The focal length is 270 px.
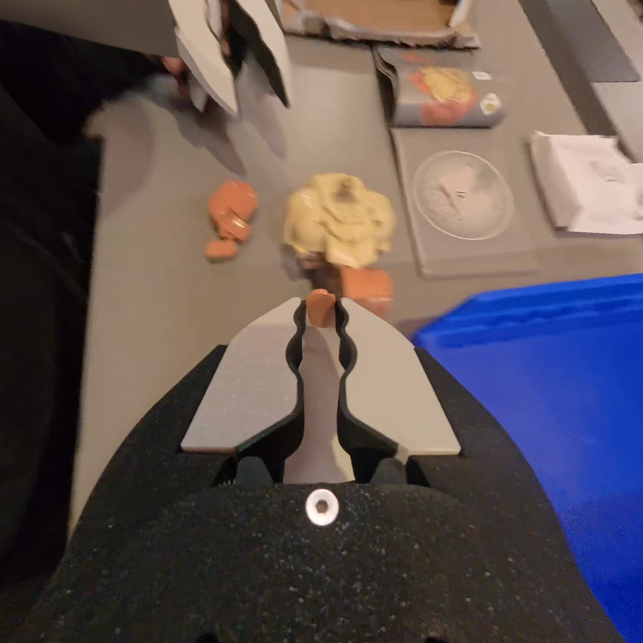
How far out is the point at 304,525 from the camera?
0.05 meters

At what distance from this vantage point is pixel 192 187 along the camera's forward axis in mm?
275

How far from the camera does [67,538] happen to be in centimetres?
18.7

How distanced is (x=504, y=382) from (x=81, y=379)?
1.181ft

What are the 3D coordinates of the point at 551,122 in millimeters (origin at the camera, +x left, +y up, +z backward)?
(-290, 251, -340)

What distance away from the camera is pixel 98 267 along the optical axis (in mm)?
243

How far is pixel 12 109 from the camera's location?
0.22m

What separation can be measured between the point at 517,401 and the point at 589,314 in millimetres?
88

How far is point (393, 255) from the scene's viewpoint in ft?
0.89

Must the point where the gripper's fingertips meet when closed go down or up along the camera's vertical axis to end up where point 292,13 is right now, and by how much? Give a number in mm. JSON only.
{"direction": "up", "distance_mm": 394}

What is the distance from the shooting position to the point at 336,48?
0.35 metres

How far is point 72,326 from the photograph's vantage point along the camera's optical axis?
21.9 cm

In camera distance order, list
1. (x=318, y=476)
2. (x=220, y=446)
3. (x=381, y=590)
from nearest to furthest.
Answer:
(x=381, y=590) < (x=220, y=446) < (x=318, y=476)

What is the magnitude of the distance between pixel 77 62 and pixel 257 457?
0.41 m

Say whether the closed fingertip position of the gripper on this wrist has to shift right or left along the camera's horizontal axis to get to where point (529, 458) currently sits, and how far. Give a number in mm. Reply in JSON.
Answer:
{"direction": "right", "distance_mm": 172}

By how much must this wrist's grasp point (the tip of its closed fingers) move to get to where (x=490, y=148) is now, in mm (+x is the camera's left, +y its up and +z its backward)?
(-196, 191, -168)

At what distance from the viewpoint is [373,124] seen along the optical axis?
1.039ft

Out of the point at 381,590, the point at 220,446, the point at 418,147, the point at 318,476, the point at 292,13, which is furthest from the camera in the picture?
the point at 292,13

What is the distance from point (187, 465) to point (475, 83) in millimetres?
415

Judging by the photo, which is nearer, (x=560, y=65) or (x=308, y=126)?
(x=308, y=126)

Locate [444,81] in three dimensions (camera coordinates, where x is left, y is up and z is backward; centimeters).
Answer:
(-13.0, 25.4, -28.5)

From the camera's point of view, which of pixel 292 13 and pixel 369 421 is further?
pixel 292 13

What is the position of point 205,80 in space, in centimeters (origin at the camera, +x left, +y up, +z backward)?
(8.3, 17.3, -19.4)

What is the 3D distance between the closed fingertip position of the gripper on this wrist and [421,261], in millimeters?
166

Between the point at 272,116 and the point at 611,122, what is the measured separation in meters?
0.43

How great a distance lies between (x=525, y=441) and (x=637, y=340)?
0.16 meters
